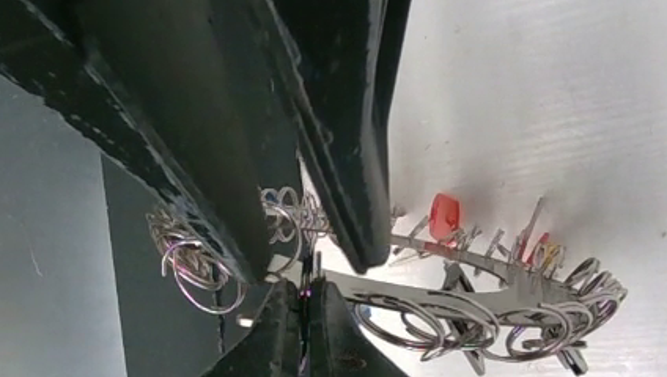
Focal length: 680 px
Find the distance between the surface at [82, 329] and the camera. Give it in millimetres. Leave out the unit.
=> 417
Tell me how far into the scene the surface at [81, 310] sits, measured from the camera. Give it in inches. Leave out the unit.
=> 16.4
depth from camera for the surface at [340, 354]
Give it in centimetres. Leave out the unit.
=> 9.8
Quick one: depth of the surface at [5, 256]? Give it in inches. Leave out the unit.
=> 17.1
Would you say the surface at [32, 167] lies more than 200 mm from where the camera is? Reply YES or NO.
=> YES
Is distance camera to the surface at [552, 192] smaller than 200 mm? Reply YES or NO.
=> NO
